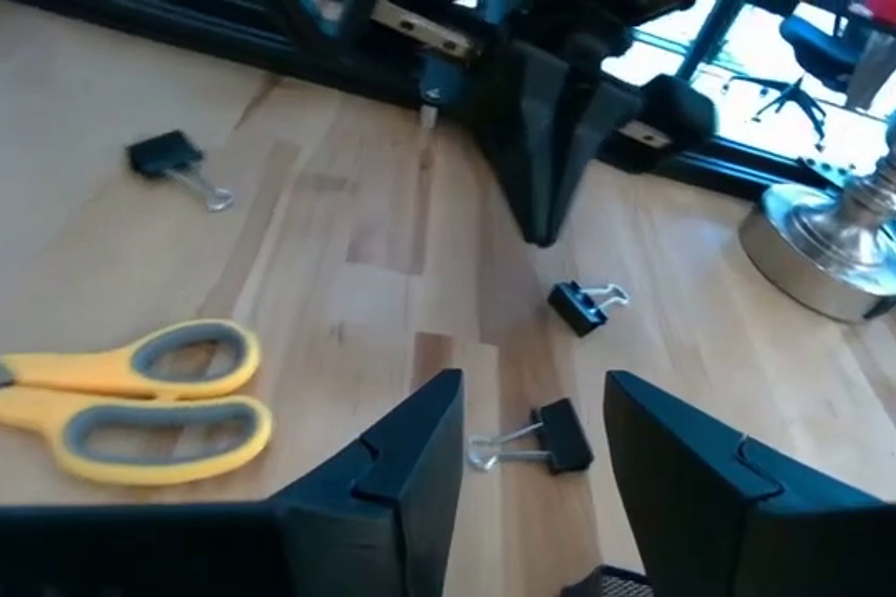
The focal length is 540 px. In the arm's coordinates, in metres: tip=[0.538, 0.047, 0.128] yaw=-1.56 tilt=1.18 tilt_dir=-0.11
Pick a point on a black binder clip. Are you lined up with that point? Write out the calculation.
Black binder clip: pixel (556, 428)
Spot straight below the gripper: (417, 595)
Offset right in the image ≈ 0.057 m
Offset up in the image ≈ 0.074 m
Image right, in the arm's axes = (cos(yaw), sin(yaw)) = (cos(-1.56), sin(-1.56)) = (0.011, -1.000)
Image up, in the arm's axes = (-sin(yaw), cos(yaw)) = (1.000, 0.011)
Move = offset right × image right + offset up × image up = 0.057 × (0.011, -1.000) + 0.074 × (1.000, 0.011) = (0.075, -0.056) m
New position = tip + move = (0.538, 0.047) + (0.075, -0.056) = (0.613, -0.009) m
Distance to move = √(0.075² + (-0.056)²) = 0.094 m
Lined up (within 0.02 m)? 0.094 ≥ 0.02, so no
